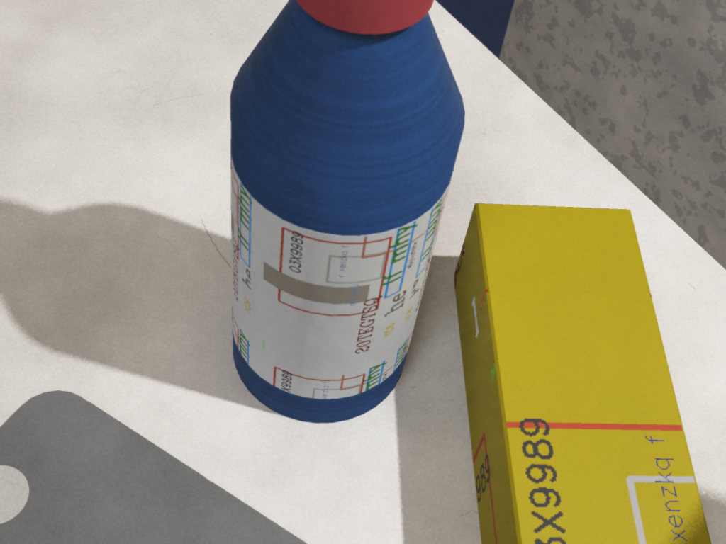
Q: Guess how far the point at (x=336, y=348) is from the lens. Roughly is fine. Write numbers in words.
A: twenty-seven centimetres
Q: please estimate depth for the point at (x=369, y=526)
Roughly is fine. Write numbers in words.
A: twenty-nine centimetres
Q: the depth at the point at (x=71, y=509)? Roughly is fine. Write numbers in words.
A: twenty-eight centimetres
Q: Tell me the distance between the camera and the point at (x=395, y=446). Roughly is fine. Write numbers in words.
A: thirty centimetres
Q: Camera-to-point at (x=188, y=247) range? Roughly is fine. Write numbers in words.
A: thirty-four centimetres
Q: How far away from the viewer does the point at (x=127, y=350) sit? Roughly is fine. Write numbers in words.
A: thirty-one centimetres
